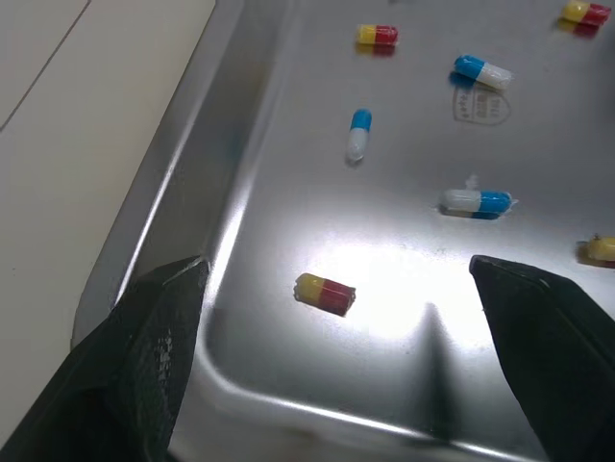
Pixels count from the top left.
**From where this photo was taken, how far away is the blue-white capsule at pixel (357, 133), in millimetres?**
146 millimetres

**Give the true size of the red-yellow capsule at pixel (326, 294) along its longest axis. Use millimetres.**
19 millimetres

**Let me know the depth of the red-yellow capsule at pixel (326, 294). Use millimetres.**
121 millimetres

